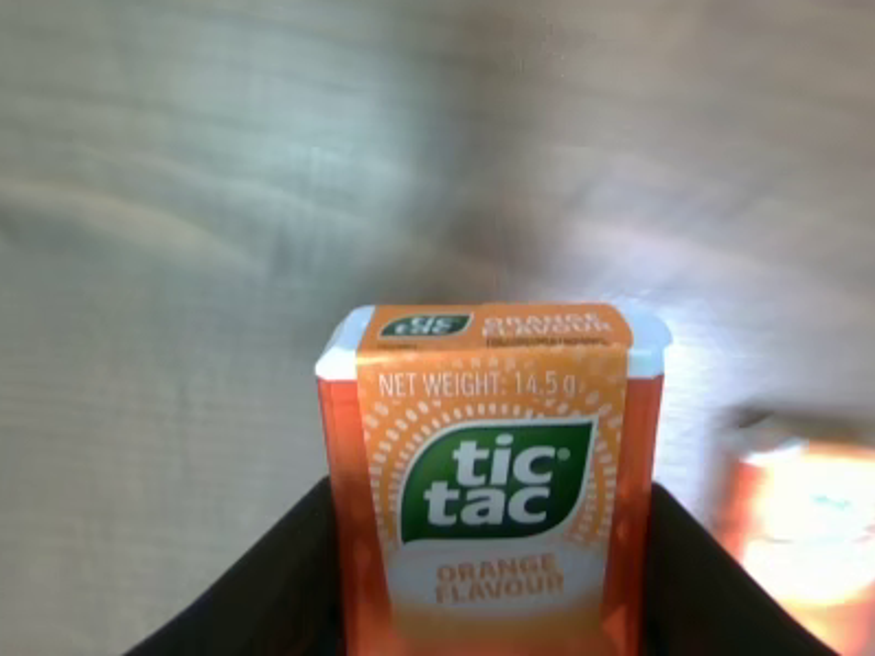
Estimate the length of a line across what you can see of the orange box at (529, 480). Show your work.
True size ~ 3.4 cm
Edges: (332, 480), (650, 480)
Apparent size = 650 - 332 = 318 px
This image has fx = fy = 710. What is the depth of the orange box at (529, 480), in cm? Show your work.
Distance = focal length * true size / apparent size = 710 * 3.4 / 318 = 7.6 cm
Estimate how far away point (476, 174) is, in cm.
15.2
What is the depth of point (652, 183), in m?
0.153
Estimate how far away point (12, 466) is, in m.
0.164
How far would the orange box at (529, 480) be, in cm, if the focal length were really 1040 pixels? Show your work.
Distance = focal length * true size / apparent size = 1040 * 3.4 / 318 = 11.1 cm
